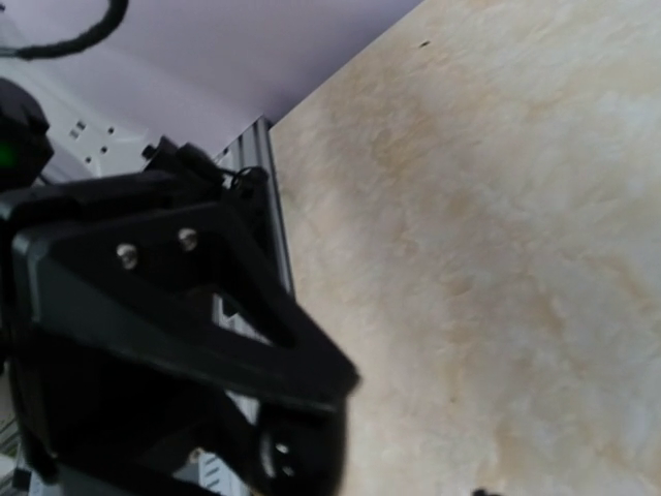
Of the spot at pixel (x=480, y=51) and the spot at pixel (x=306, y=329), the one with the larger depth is the spot at pixel (x=480, y=51).
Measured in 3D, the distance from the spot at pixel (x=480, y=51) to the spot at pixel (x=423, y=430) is 351 mm.
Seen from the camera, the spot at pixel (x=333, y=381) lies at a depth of 114 mm.
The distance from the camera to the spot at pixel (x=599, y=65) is 369 mm.
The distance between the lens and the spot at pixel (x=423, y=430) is 321 mm.
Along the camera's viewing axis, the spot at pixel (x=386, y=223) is 441 mm out.
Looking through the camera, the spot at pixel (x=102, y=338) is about 118 mm away.
